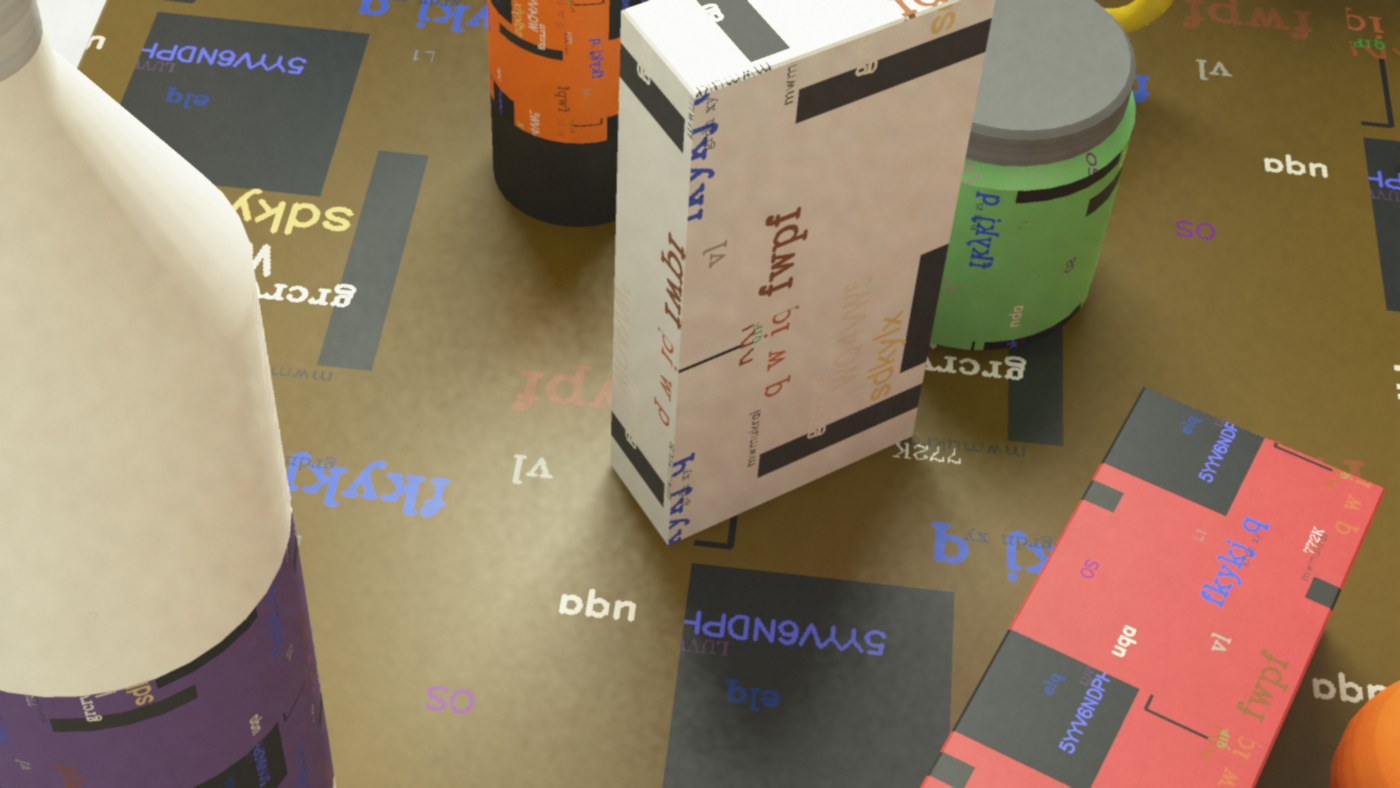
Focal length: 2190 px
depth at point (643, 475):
673 millimetres
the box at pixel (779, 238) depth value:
595 millimetres
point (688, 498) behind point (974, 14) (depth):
93 millimetres
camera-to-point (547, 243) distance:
759 millimetres
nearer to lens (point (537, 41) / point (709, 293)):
Point (709, 293)
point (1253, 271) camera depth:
766 millimetres
